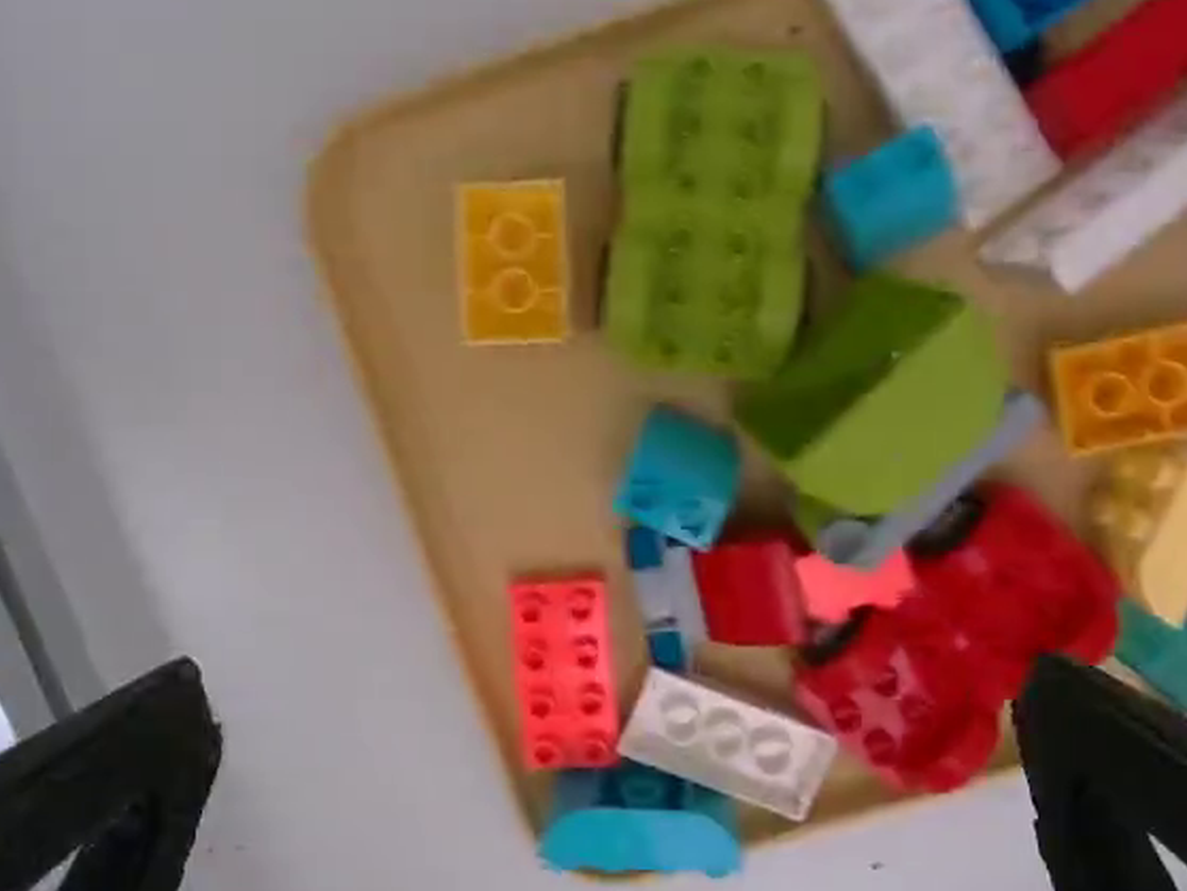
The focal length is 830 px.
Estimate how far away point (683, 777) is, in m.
0.27
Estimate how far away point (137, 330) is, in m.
0.28
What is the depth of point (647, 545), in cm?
25.9
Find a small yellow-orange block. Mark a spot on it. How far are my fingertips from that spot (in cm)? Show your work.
Where the fingertips would meet: at (618, 702), depth ≈ 9.5 cm
Small yellow-orange block: at (513, 262), depth ≈ 24.7 cm
Ahead = object depth − fingertip depth = 24.7 − 9.5 = 15.2 cm
Right of the fingertips ≈ -3.0 cm
Down from the fingertips ≈ -7.6 cm
Straight-line distance = √(ahead² + right² + down²) = √(15.2² + (-3.0)² + (-7.6)²) = 17.3 cm
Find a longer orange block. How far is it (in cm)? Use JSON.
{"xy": [1166, 379], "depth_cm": 24.1}
